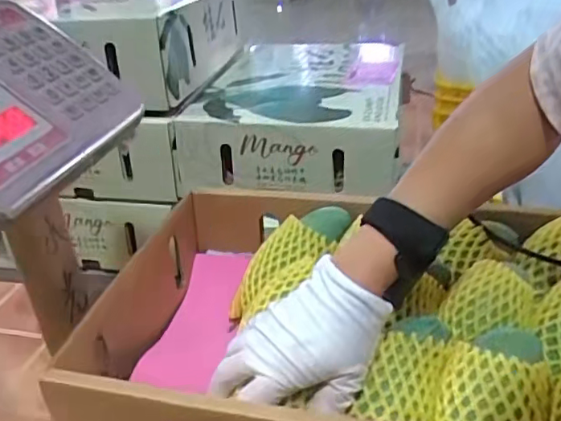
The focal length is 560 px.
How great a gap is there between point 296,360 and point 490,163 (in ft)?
0.604

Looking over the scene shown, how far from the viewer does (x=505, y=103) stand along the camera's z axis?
0.377m

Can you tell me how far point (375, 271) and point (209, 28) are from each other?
722 mm

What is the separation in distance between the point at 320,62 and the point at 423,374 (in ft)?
2.353

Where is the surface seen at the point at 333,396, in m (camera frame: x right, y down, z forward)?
(0.035, 0.123, 0.370)

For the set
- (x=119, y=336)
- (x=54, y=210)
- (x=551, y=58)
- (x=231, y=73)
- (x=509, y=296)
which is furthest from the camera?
(x=231, y=73)

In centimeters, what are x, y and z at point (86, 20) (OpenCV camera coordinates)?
(-26.7, -26.2, 76.8)

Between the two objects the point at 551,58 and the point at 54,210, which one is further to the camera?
the point at 54,210

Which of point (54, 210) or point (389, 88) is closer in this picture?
point (54, 210)

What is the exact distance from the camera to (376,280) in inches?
14.92

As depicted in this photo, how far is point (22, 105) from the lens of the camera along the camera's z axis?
437mm

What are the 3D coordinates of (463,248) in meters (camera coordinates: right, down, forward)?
(0.162, 0.034, 0.493)

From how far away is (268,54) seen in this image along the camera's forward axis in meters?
1.044

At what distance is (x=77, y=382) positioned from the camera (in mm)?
360

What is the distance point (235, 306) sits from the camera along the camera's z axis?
0.563 metres

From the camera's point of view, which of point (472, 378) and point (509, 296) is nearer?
point (472, 378)

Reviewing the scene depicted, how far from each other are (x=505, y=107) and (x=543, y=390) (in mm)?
191

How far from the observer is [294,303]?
1.291 ft

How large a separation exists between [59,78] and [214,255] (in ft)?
0.790

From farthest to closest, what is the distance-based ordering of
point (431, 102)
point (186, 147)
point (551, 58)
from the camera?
1. point (431, 102)
2. point (186, 147)
3. point (551, 58)

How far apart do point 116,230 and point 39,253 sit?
357 millimetres

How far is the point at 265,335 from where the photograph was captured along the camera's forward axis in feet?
1.257

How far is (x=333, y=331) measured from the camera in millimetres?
366
